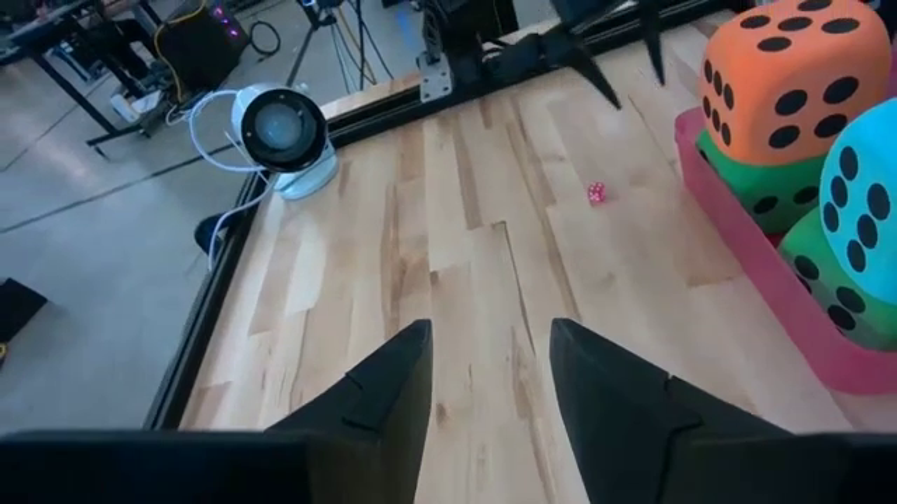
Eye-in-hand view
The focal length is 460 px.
- Which way and how far, horizontally and vertically, to line the fingers up with the orange die at (795, 70)?
- right: 188 mm and up: 68 mm
- Which way and how far, horizontally and vertically, to line the fingers up with the teal die at (858, 188)?
- right: 186 mm and up: 12 mm
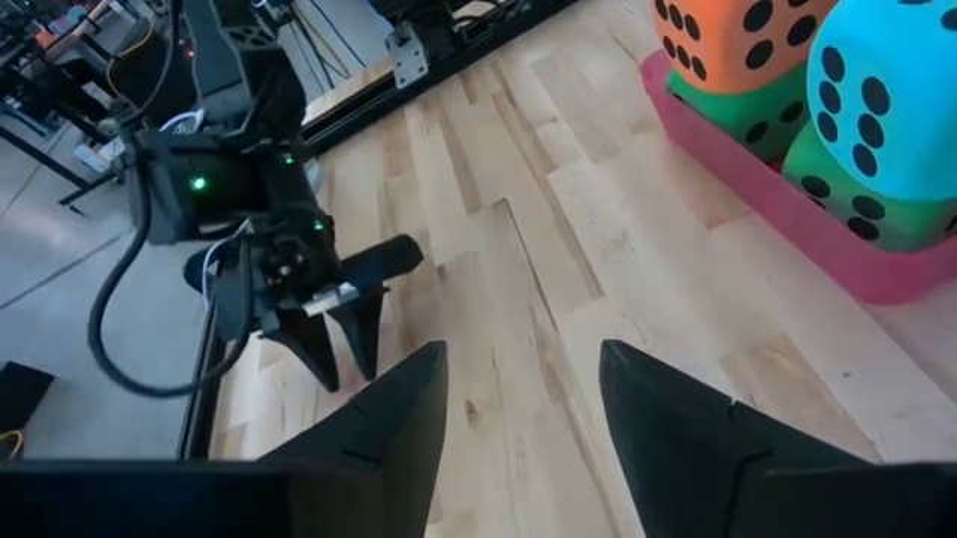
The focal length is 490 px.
- Which way and how far, horizontally and vertically, to line the fingers up with the orange-red die at (736, 42)?
- right: 136 mm and up: 86 mm
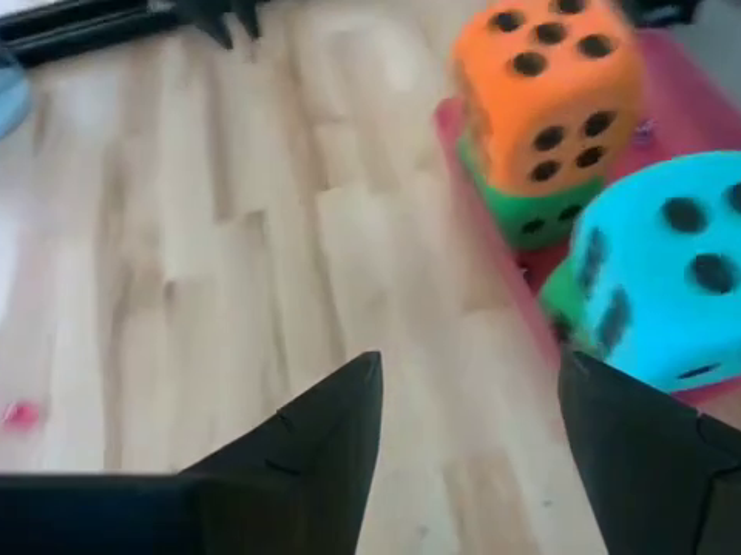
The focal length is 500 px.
- Which way and how far, horizontally and vertically, to line the fingers up with the orange die at (550, 67)?
- right: 45 mm and up: 70 mm
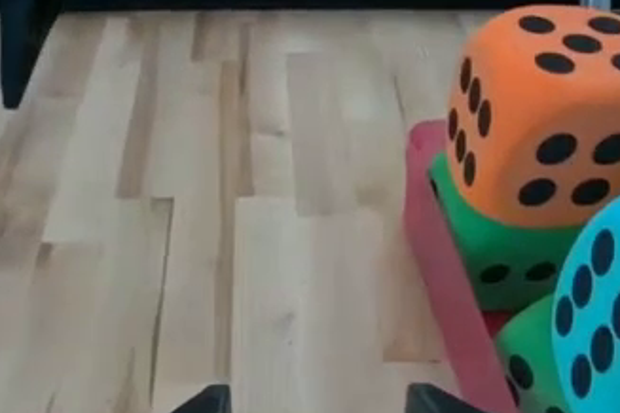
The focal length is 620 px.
- Which way and how far, horizontally and vertically, to line the fingers up with the orange die at (562, 91)?
- right: 111 mm and up: 50 mm
